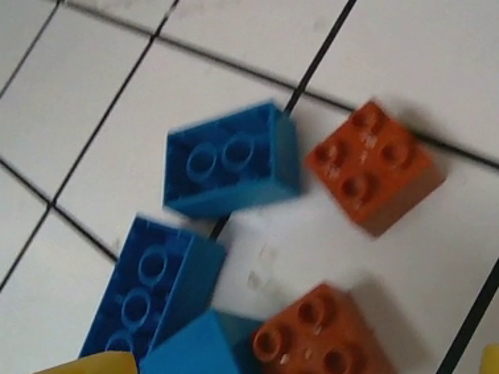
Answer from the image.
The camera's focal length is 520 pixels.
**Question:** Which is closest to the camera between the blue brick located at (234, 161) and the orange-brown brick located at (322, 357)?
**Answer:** orange-brown brick

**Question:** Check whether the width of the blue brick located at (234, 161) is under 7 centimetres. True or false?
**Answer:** true

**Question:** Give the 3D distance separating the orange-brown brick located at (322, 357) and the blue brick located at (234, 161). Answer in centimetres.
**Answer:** 7.7

